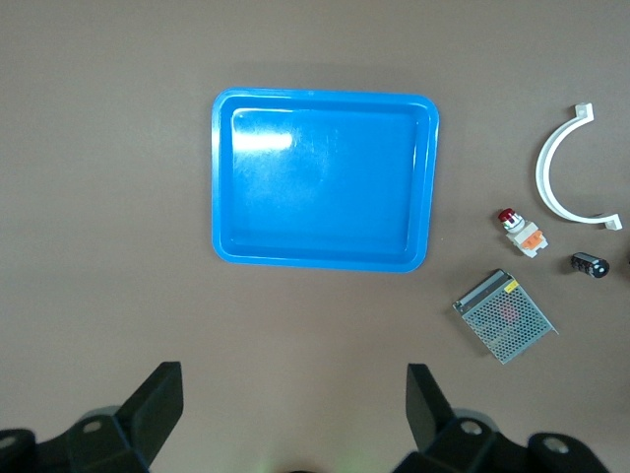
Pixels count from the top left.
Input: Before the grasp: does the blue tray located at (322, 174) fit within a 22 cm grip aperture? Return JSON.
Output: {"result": false}
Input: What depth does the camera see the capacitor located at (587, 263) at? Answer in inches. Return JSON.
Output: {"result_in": 22.6}
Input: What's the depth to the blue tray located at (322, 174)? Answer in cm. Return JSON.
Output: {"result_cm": 60.1}
